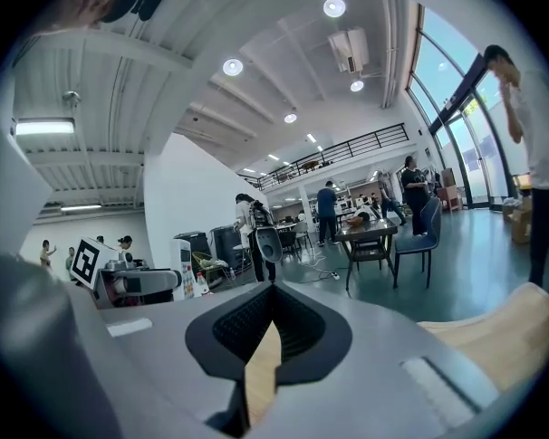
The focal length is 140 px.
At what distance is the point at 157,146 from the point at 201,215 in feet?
5.295

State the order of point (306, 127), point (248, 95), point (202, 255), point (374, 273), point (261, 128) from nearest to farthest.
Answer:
point (374, 273), point (202, 255), point (248, 95), point (306, 127), point (261, 128)

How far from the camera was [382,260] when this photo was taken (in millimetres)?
1670

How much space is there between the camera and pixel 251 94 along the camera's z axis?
4.221 meters

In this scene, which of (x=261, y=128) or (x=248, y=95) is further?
(x=261, y=128)

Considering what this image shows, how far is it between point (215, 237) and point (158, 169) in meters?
1.702

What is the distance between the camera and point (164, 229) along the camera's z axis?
1.702m

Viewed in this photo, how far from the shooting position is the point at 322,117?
16.561ft

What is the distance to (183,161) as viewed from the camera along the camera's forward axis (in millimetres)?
2537

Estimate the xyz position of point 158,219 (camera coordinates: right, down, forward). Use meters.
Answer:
(-1.663, 0.009, 1.652)

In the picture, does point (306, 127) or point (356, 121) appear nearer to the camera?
point (356, 121)

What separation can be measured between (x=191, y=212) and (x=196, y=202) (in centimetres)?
28.0

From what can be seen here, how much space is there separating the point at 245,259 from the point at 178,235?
1.488 meters

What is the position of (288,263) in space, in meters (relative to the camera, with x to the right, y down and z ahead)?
(0.291, 0.928, 2.792)

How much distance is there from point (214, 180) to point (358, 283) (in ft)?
11.970

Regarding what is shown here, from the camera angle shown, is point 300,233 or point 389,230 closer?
point 389,230

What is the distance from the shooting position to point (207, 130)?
5.610 meters

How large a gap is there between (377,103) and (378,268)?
248.09 inches

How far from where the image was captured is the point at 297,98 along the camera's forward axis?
4.510m

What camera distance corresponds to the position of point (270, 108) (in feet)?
16.623

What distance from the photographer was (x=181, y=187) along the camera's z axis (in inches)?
95.15

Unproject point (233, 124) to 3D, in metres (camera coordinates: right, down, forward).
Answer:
(-1.937, -4.429, 5.513)

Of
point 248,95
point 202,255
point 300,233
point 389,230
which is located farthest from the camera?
point 248,95
